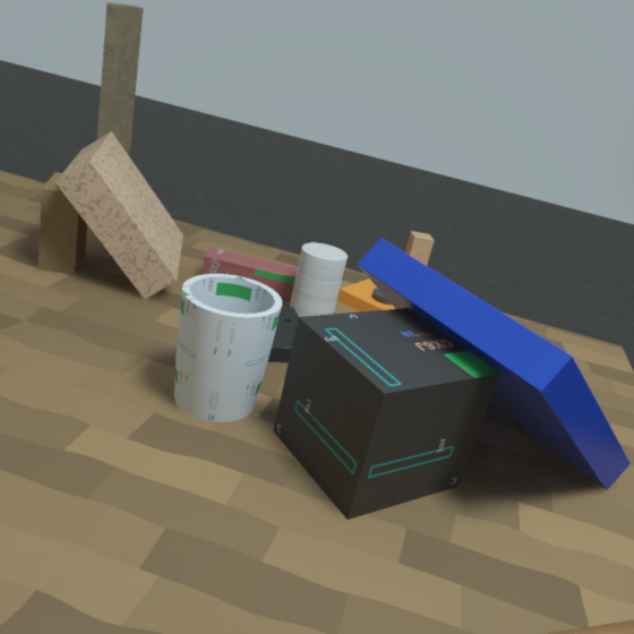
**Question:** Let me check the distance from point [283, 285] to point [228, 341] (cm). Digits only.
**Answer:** 23

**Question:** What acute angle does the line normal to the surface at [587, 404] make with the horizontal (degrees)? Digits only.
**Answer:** 0

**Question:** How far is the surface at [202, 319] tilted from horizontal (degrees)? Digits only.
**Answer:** 89

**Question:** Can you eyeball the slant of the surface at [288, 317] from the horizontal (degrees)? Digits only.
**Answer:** 0

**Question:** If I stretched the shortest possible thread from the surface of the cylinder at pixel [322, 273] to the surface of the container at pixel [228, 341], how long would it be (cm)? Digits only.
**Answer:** 13

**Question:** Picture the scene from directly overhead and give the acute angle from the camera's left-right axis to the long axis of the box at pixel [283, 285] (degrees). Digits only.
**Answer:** 6

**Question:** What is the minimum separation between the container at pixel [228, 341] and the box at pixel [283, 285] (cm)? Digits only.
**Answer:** 16

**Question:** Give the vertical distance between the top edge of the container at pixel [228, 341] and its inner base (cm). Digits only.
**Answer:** 7

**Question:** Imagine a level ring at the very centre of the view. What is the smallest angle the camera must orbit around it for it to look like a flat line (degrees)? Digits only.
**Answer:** 24

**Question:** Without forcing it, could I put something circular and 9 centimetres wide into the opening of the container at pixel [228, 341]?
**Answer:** no

